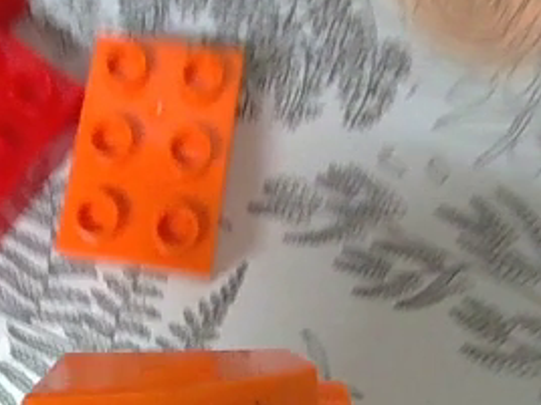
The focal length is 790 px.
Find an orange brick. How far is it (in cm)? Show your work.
Pixel: (152, 146)
Edge pixels: (133, 263), (166, 41)
Size in pixels = sqrt((166 - 133)^2 + (263 - 41)^2) = 224 px
Actual size ≈ 4.7 cm
Distance from the camera = focal length * actual size / size in pixels = 790 * 4.7 / 224 = 16.6 cm
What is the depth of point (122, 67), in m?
0.165
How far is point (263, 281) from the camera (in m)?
0.173
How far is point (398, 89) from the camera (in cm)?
18.1
